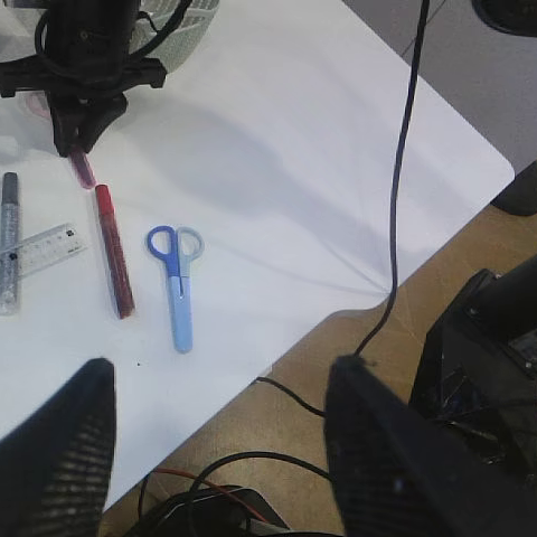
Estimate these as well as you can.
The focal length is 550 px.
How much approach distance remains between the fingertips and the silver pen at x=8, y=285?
27.9 cm

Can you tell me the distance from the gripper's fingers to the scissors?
36.9 cm

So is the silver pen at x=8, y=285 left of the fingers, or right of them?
left

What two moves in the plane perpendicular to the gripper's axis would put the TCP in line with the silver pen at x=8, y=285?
left 15.9 cm, then down 10.2 cm

